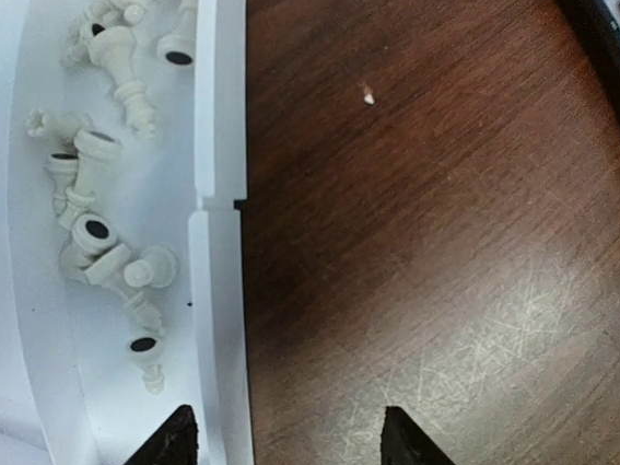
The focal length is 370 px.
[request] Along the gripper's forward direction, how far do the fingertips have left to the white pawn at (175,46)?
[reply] around 7.4cm
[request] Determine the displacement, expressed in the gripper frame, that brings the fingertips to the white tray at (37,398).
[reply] left by 10.5cm / down by 2.5cm / forward by 1.6cm
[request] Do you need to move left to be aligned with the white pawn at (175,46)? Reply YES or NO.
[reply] YES
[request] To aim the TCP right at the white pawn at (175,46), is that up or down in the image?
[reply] up
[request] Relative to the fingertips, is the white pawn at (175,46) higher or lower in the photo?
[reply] higher
